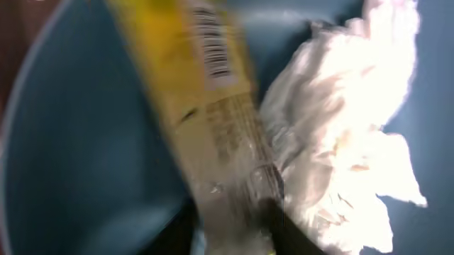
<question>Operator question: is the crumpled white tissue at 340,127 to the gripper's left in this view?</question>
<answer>no</answer>
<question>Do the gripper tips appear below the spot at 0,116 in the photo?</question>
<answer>yes</answer>
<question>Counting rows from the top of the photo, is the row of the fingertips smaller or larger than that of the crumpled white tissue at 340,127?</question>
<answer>larger</answer>
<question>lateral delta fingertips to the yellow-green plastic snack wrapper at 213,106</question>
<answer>left 0.4 cm</answer>
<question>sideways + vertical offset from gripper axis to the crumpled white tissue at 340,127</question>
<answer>right 5.2 cm, up 2.6 cm</answer>
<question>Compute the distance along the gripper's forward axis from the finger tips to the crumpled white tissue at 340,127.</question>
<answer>~2.4 cm</answer>
